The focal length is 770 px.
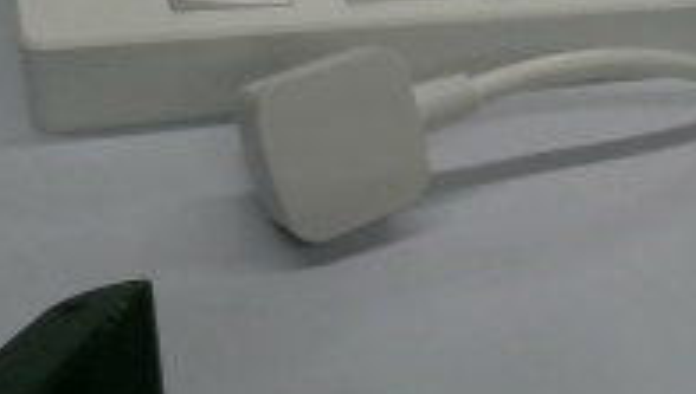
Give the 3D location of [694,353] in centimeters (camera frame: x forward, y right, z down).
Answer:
(16.7, 7.8, 3.5)

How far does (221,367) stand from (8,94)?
9.7cm

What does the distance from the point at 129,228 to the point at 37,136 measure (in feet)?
0.123

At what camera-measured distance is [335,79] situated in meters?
0.162

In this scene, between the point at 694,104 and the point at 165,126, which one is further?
the point at 694,104

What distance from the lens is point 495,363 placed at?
0.158 m

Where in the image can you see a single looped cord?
(644, 65)

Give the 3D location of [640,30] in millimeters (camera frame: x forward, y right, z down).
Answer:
(235, 90, -51)

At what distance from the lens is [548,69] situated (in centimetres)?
19.0

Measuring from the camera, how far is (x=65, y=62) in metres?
0.182

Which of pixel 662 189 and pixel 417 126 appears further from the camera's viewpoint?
pixel 662 189

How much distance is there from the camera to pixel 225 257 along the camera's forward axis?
171 mm

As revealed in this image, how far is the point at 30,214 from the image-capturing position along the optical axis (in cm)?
17.2

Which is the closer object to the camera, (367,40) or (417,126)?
(417,126)

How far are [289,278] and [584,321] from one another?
6.7 centimetres

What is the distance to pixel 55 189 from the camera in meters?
0.179

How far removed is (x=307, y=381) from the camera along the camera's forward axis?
5.90 inches

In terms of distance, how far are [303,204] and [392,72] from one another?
0.034 m
